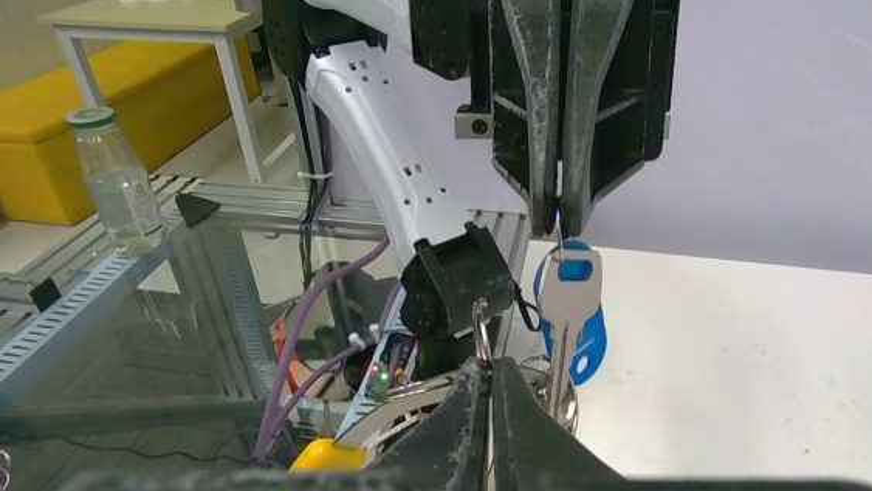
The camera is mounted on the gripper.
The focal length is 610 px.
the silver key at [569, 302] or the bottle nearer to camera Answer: silver key
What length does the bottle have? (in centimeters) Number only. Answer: 17
